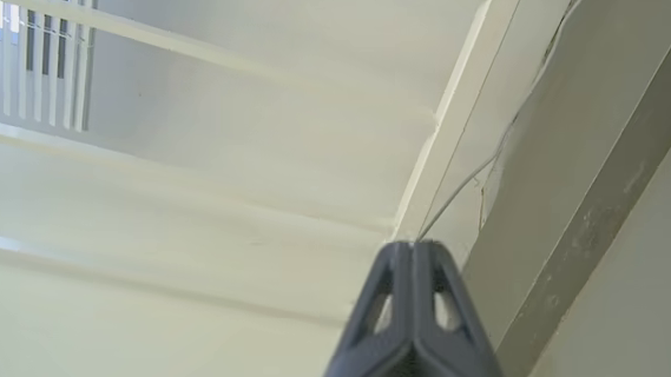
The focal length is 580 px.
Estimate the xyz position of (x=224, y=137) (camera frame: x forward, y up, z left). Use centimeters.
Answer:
(105.5, 9.0, 19.6)

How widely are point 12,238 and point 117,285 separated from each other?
178 millimetres

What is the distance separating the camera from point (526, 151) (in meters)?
0.914

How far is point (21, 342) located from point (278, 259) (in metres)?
0.421

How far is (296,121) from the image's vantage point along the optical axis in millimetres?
1050

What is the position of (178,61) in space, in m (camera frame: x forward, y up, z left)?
(1.007, 0.212, 0.262)

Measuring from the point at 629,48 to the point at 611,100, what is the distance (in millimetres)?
68

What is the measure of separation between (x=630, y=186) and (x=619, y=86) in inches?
5.08

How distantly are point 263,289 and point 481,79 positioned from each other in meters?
0.509

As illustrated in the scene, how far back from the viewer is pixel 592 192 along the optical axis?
0.717m

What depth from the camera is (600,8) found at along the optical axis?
79.7 centimetres

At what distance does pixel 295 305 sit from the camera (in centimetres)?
100.4

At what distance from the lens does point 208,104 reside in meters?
1.036

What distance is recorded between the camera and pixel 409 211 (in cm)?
88.9

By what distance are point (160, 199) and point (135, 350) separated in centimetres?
25.5

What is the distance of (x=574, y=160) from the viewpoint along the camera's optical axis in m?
0.768

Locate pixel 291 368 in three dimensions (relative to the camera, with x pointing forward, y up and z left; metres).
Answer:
(1.005, -0.315, 0.076)

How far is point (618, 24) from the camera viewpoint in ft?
2.421
